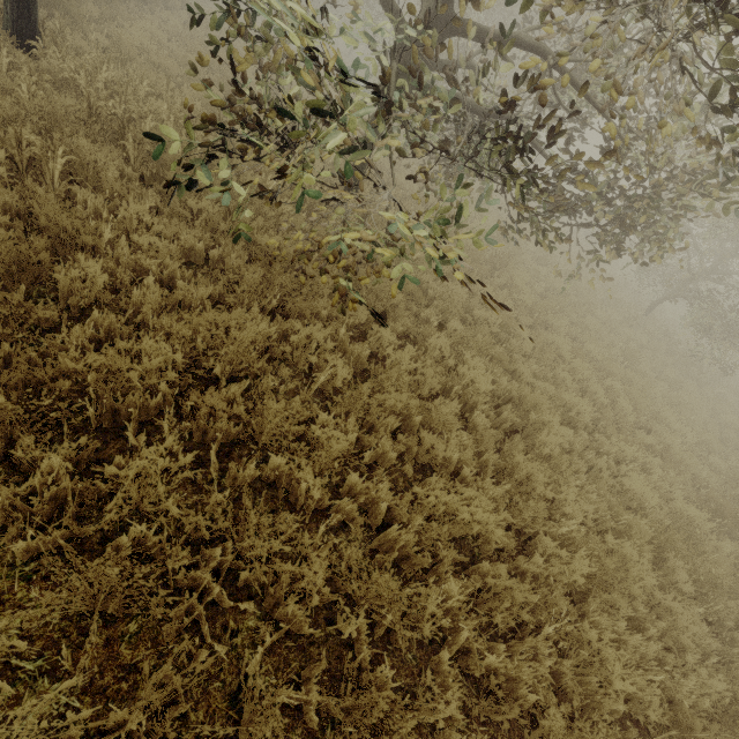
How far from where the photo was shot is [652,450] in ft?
24.8

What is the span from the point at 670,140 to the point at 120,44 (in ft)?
33.1

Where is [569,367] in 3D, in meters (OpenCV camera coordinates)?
(4.24, -0.04, 7.82)

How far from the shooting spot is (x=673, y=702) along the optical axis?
12.3 ft

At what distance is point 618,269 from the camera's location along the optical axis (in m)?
23.1

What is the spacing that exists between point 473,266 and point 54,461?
30.3ft

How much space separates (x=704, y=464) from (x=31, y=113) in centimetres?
1346

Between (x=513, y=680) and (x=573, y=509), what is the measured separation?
2308 millimetres

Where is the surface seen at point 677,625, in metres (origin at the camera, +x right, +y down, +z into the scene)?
(3.47, 2.88, 4.16)

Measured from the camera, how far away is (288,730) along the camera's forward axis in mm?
2379

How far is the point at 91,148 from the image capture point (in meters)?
4.66

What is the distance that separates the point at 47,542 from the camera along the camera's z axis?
7.69 feet

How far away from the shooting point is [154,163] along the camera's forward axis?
5.61 meters

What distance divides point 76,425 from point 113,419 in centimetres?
27

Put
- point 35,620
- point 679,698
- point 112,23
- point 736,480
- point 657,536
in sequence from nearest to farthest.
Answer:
1. point 35,620
2. point 679,698
3. point 657,536
4. point 736,480
5. point 112,23

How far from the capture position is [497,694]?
10.3 ft

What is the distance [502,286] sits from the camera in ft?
34.1

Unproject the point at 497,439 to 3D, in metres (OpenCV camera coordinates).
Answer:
(1.93, 1.06, 5.59)

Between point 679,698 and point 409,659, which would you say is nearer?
point 409,659

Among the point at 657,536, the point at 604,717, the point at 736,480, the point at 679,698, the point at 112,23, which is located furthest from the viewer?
the point at 112,23

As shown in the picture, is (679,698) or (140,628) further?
(679,698)

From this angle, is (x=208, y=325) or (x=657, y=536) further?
(x=657, y=536)

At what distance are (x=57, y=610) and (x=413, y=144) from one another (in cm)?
515
